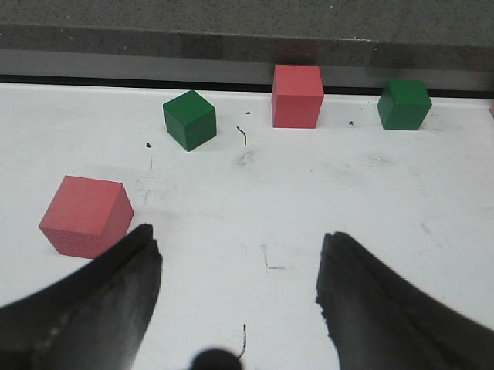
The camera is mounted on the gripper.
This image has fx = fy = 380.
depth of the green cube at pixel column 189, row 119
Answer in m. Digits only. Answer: 0.452
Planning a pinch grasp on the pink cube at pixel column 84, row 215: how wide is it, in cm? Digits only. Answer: 8.0
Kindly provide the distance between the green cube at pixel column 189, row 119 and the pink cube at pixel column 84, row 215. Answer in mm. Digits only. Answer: 164
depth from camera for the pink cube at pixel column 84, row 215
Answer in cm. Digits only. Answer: 35.4
